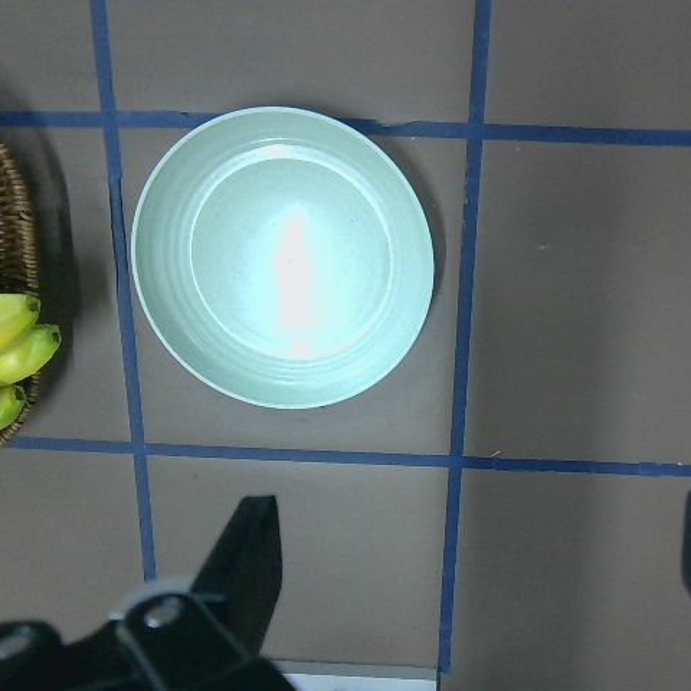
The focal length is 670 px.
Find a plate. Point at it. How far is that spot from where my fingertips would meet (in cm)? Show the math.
Where the fingertips would meet: pixel (480, 506), depth ≈ 15.9 cm
Plate: pixel (284, 248), depth ≈ 45.2 cm
Forward = object depth - fingertip depth = 45.2 - 15.9 = 29.3 cm
Right of the fingertips ≈ -11.0 cm
Down from the fingertips ≈ -10.2 cm
Total distance = √(forward² + right² + down²) = √(29.3² + (-11.0)² + (-10.2)²) = 32.9 cm
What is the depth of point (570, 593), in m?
0.535
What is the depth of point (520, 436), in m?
0.496
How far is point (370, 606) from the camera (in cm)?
54.2
